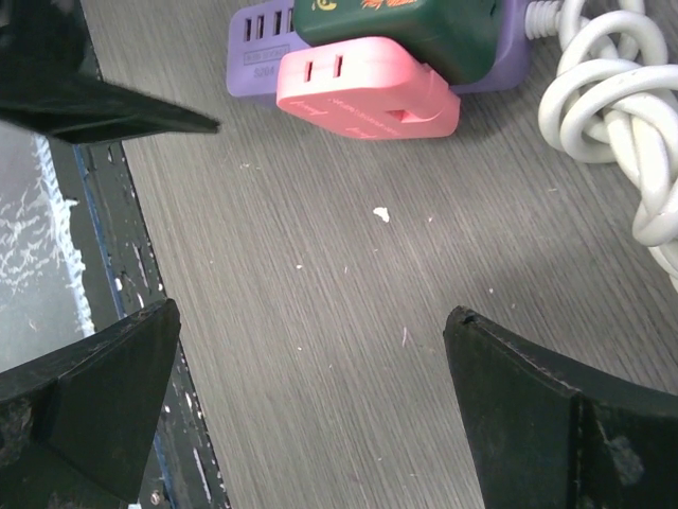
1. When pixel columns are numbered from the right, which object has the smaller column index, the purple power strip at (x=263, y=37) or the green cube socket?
the green cube socket
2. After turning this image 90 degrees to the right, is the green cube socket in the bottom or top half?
bottom
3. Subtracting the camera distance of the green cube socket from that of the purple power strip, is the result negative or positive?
positive
